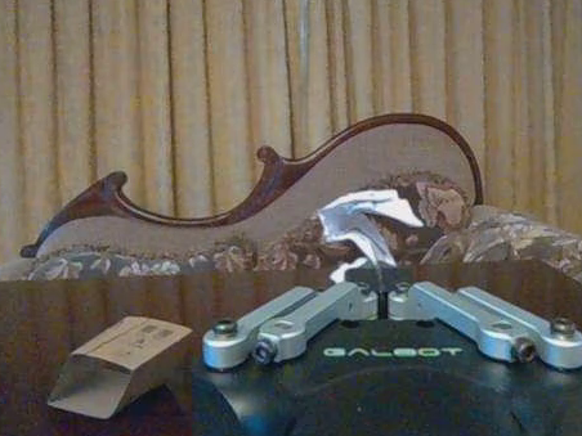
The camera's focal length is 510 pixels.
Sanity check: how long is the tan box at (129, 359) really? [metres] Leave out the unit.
0.104
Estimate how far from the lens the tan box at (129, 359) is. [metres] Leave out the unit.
0.336
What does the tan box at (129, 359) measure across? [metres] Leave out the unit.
0.053
